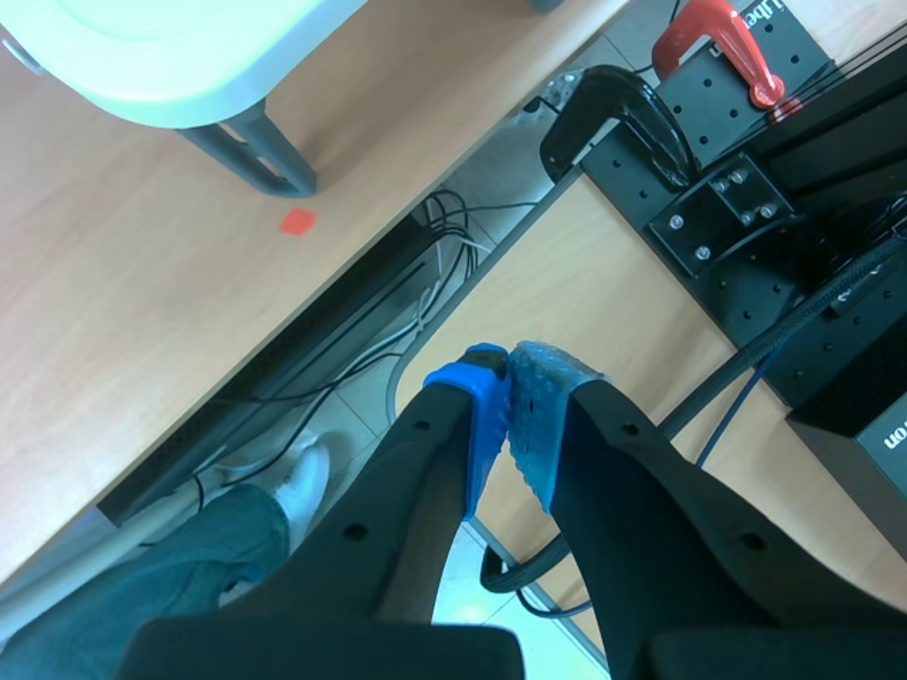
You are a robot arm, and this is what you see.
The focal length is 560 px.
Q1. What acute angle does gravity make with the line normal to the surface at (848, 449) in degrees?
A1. Approx. 88°.

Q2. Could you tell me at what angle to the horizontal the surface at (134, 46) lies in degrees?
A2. Approx. 8°.

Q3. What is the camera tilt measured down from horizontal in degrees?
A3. Approx. 88°.

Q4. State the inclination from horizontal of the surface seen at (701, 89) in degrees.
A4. Approx. 3°.

